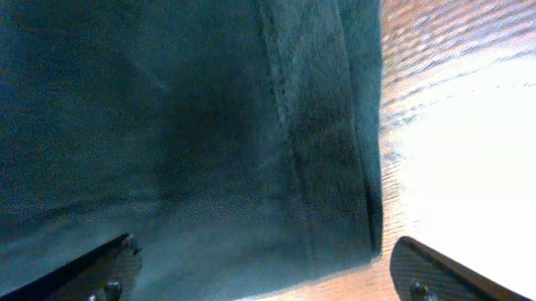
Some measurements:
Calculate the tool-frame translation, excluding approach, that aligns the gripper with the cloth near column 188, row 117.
3 centimetres left; 4 centimetres up
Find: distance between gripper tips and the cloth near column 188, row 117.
6 centimetres
